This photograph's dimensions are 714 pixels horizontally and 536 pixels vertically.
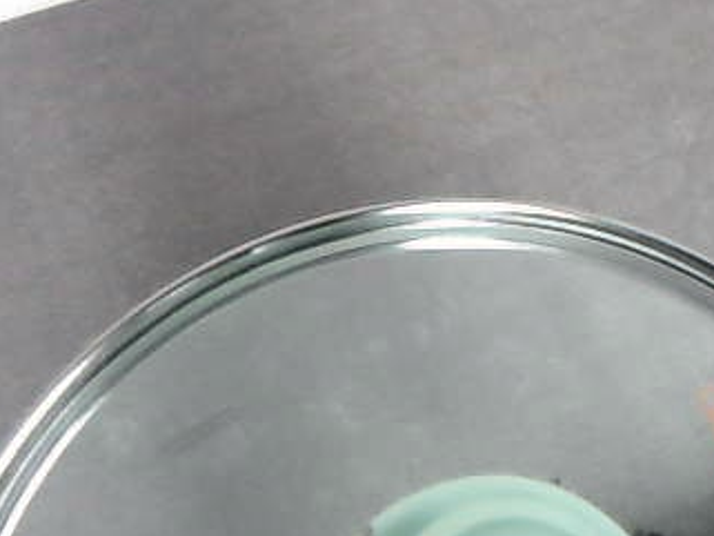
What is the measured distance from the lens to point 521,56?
0.464m

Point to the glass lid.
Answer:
(230, 445)

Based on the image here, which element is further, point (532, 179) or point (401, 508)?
point (532, 179)

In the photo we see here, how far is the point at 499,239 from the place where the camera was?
0.176m

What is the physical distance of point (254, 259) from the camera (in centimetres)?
17.4

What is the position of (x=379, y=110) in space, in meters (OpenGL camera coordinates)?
(0.010, 0.069, -0.453)

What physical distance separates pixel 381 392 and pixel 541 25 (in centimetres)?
20.4

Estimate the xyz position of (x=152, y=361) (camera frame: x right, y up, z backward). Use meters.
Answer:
(-0.032, -0.015, -0.167)

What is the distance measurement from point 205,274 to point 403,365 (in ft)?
0.648

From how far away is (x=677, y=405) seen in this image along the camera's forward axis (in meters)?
0.360

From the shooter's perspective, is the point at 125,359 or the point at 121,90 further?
the point at 121,90

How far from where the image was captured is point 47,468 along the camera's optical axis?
0.159m

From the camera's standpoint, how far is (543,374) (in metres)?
0.370

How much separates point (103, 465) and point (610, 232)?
0.779ft

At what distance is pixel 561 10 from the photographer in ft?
1.559

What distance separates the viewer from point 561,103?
450mm

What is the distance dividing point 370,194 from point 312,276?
263mm

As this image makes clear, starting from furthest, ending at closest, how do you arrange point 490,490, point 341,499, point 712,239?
point 712,239 → point 341,499 → point 490,490
